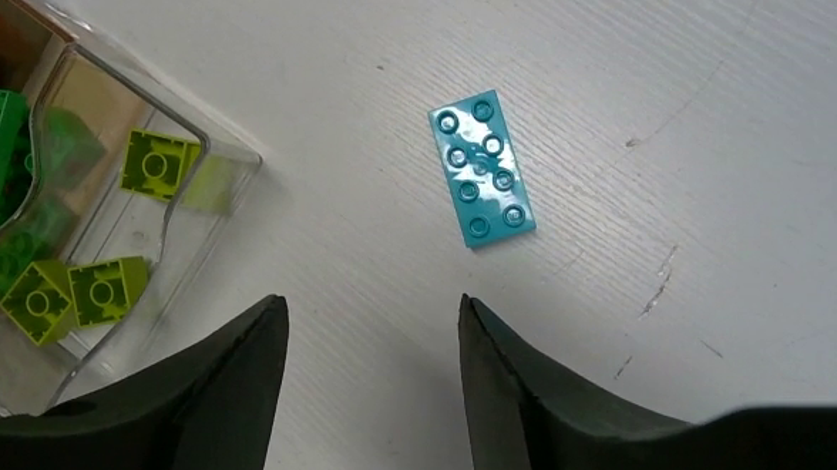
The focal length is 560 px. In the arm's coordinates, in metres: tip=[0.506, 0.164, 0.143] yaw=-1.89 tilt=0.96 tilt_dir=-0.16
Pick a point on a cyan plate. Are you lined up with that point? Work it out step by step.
Cyan plate: at (478, 161)
Where the gripper would land if lowered vertically: (438, 296)
Error right in the image: about 0.022 m
Error up in the image: about 0.059 m
Image right, in the arm's axes = (cos(yaw), sin(yaw)) = (cos(-1.89), sin(-1.89)) = (-0.314, -0.949)
Image up, in the arm's axes = (-sin(yaw), cos(yaw)) = (0.949, -0.314)
Move = error right * image right + error up * image up = 0.022 * (-0.314, -0.949) + 0.059 * (0.949, -0.314) = (0.049, -0.039) m
Goal = tip + move = (0.506, 0.164) + (0.049, -0.039) = (0.555, 0.125) m
Distance to move = sqrt(0.049^2 + (-0.039)^2) = 0.063 m
Lined up (within 0.02 m)? 0.063 >= 0.02, so no
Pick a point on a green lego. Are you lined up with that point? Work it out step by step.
Green lego: at (106, 289)
Where the gripper would land if lowered vertically: (438, 296)
Error right in the image: about -0.171 m
Error up in the image: about 0.001 m
Image right, in the arm's axes = (cos(yaw), sin(yaw)) = (cos(-1.89), sin(-1.89)) = (-0.314, -0.949)
Image up, in the arm's axes = (-sin(yaw), cos(yaw)) = (0.949, -0.314)
Move = error right * image right + error up * image up = -0.171 * (-0.314, -0.949) + 0.001 * (0.949, -0.314) = (0.055, 0.162) m
Goal = tip + move = (0.506, 0.164) + (0.055, 0.162) = (0.561, 0.326) m
Distance to move = sqrt(0.055^2 + 0.162^2) = 0.171 m
Lined up (within 0.02 m)? 0.171 >= 0.02, so no
